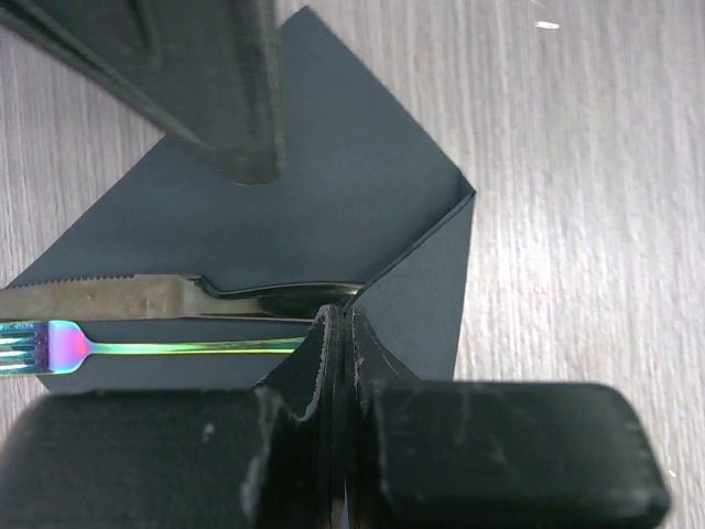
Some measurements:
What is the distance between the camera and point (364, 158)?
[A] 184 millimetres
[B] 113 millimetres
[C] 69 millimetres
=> [A]
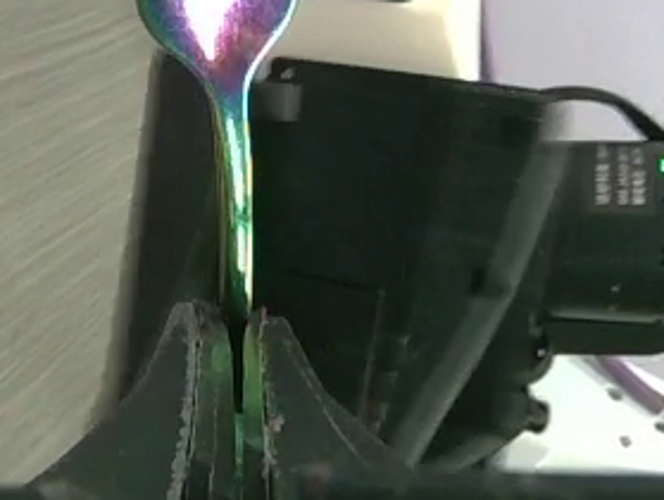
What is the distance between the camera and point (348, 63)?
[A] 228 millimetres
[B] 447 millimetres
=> [A]
